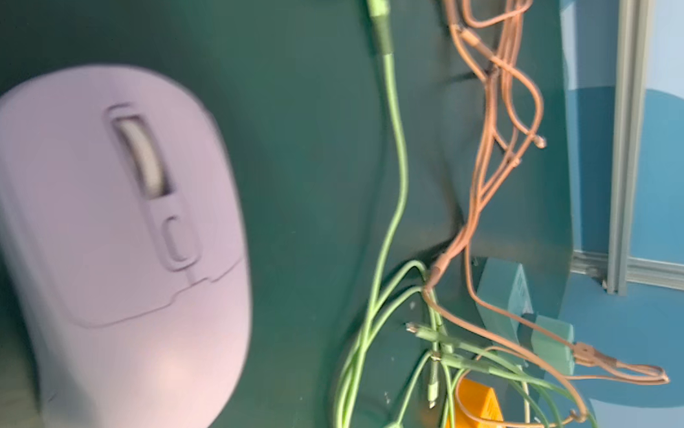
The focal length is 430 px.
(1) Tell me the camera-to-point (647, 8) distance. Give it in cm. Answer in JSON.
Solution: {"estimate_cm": 48.5}
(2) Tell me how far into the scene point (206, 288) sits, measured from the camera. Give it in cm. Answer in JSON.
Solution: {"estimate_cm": 11.3}
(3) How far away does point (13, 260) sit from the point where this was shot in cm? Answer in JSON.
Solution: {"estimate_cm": 9.4}
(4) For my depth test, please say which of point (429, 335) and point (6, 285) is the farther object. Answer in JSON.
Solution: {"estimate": "point (429, 335)"}
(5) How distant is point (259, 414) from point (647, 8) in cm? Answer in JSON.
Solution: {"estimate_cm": 55.2}
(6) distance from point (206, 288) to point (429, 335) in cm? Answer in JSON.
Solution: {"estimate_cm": 23.1}
